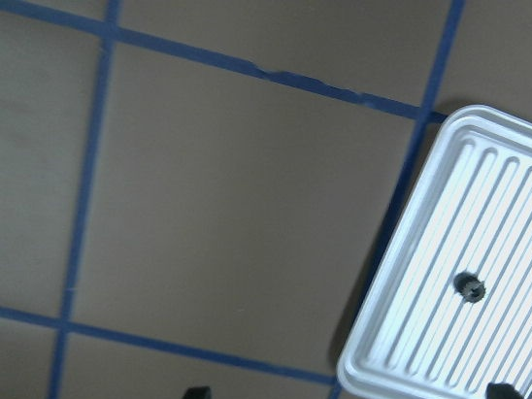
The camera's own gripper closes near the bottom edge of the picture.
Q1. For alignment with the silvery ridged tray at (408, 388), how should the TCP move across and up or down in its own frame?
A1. Right by 7.2cm, down by 10.6cm

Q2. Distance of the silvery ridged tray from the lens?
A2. 39.8cm

